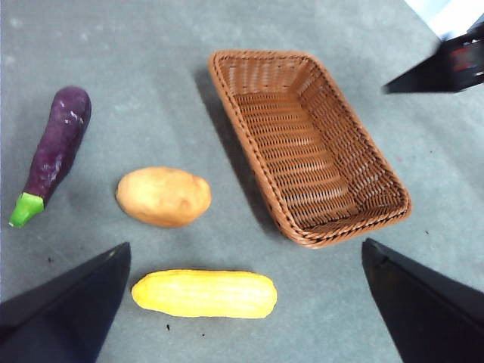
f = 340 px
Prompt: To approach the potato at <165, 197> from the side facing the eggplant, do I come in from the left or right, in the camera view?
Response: Left

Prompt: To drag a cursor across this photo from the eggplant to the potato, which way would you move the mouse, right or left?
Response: Right

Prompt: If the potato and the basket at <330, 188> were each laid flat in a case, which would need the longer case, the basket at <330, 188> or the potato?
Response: The basket

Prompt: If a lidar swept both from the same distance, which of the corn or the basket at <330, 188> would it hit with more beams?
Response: The basket

